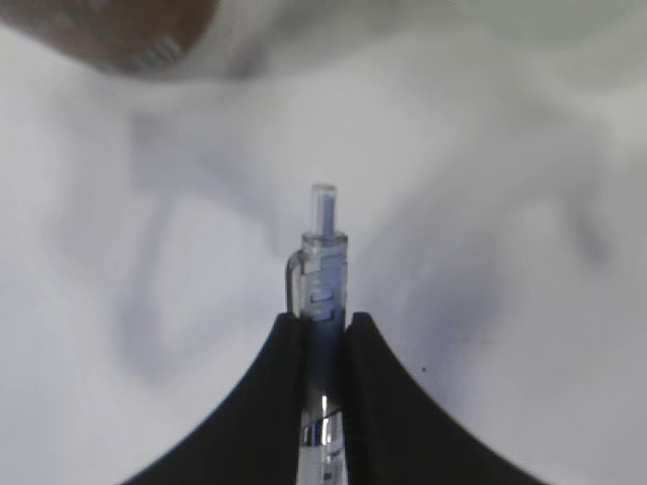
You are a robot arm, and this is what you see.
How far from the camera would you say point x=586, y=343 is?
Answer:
163 millimetres
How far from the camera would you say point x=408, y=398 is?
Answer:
81 millimetres
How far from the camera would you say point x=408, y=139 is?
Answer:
159 millimetres
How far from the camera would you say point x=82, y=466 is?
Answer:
180 millimetres
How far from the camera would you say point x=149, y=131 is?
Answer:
164 millimetres
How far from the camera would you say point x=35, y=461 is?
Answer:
181 millimetres
